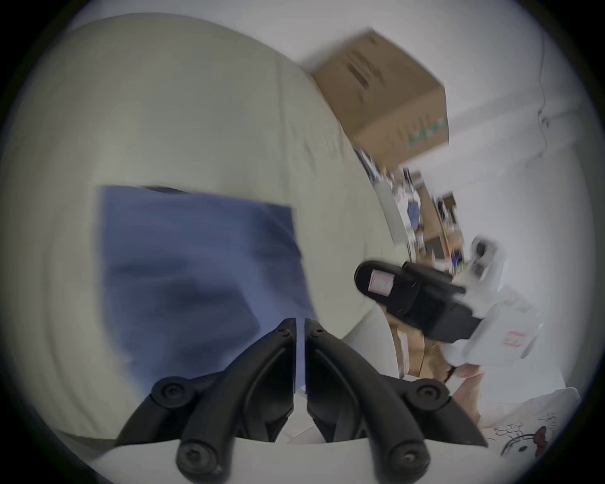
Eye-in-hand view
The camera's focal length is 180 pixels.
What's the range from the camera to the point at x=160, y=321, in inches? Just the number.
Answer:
4.1
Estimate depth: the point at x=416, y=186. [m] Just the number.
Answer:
1.464
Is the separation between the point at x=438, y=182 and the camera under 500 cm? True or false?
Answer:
True
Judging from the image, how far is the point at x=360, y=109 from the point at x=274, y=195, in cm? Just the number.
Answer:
69.3
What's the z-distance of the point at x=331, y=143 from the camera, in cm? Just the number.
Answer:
49.4
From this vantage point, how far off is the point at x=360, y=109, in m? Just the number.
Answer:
0.617
